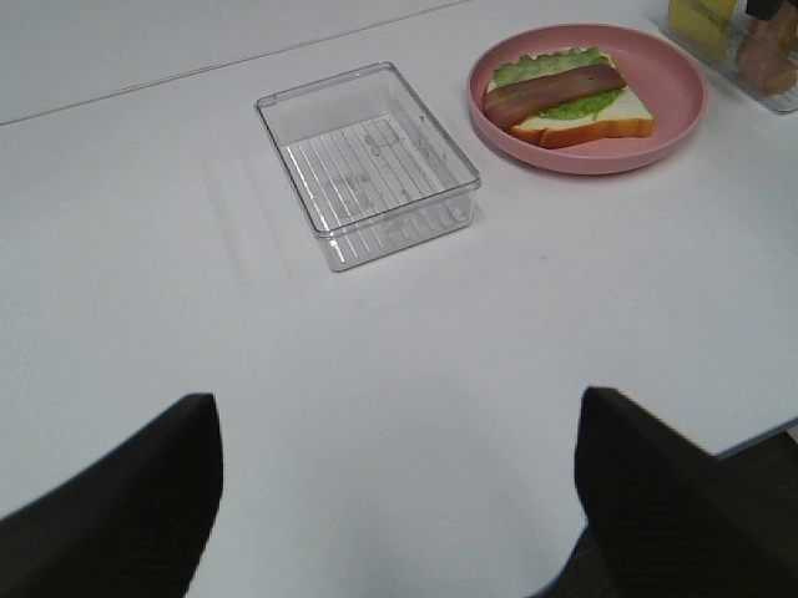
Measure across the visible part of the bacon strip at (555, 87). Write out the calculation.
True size ≈ 12.5 cm
Opposite edges: (486, 114), (612, 67)
Size in pixels = √((612 − 486)² + (114 − 67)²) = 134 px
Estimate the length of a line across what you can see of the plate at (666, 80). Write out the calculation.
True size ≈ 20.3 cm
Opposite edges: (469, 99), (706, 99)
Size in pixels = 706 − 469 = 237 px
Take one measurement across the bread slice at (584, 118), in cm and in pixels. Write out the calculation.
True size ≈ 12.0 cm
Opposite edges: (510, 128), (647, 110)
Size in pixels = √((647 − 510)² + (128 − 110)²) = 138 px
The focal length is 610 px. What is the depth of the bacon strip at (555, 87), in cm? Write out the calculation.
Depth = focal length × true size / size in pixels = 610 × 12.5 / 134 = 56.9 cm
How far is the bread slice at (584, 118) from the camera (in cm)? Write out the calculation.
Depth = focal length × true size / size in pixels = 610 × 12.0 / 138 = 53.0 cm
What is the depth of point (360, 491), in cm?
36.3
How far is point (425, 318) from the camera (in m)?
0.441
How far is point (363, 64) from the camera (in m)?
0.666
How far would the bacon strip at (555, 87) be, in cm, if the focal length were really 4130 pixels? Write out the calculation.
Depth = focal length × true size / size in pixels = 4130 × 12.5 / 134 = 385.3 cm
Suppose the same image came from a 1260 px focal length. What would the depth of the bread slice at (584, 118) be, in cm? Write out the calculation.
Depth = focal length × true size / size in pixels = 1260 × 12.0 / 138 = 109.6 cm
